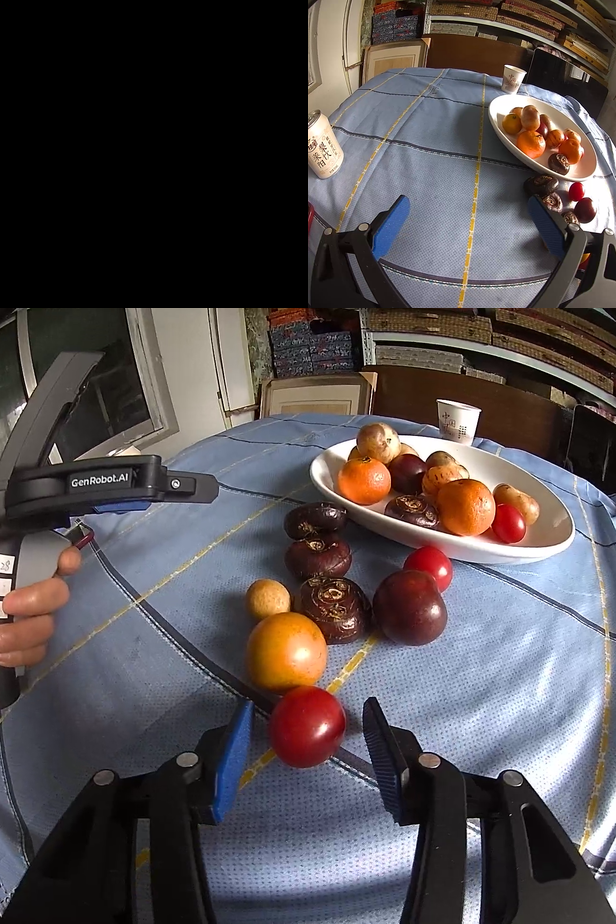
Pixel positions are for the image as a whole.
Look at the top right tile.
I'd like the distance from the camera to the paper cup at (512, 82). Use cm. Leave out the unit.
38.5
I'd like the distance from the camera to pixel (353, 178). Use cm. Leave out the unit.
16.2
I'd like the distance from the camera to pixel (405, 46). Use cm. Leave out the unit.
91.1
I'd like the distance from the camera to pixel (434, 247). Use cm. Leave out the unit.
12.6
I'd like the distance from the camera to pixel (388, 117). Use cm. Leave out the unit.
25.7
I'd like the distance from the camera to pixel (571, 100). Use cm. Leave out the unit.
51.2
